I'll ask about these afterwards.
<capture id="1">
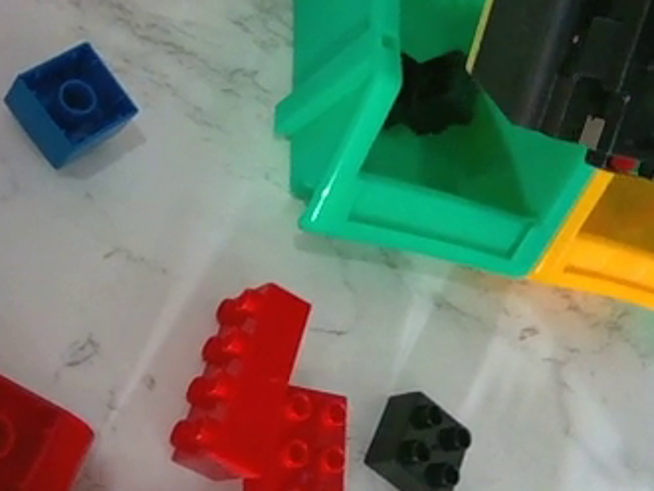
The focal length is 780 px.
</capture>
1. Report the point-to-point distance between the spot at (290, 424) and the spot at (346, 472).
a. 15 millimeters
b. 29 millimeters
b
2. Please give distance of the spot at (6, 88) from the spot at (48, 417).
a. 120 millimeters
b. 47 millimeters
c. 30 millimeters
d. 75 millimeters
a
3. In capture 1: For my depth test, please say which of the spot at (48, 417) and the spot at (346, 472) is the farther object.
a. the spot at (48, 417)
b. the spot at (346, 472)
b
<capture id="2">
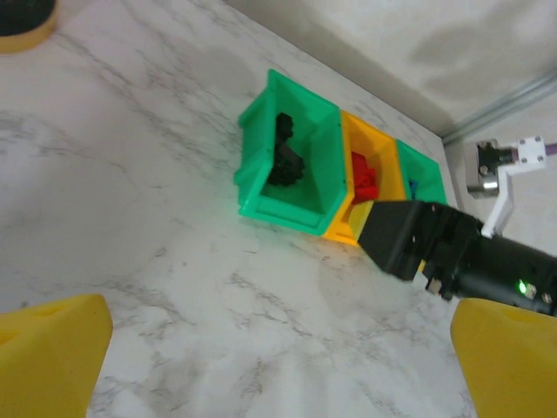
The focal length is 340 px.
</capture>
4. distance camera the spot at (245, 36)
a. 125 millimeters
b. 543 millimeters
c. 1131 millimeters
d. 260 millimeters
b
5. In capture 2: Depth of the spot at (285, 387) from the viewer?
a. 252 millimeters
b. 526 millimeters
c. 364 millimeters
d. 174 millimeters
c
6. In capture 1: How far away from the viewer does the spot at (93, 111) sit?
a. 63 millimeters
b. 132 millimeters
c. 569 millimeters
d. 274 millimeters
d
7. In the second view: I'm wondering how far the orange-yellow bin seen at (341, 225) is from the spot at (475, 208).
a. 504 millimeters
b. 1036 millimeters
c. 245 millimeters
a
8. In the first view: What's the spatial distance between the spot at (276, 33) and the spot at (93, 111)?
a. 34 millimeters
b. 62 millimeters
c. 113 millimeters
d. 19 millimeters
c
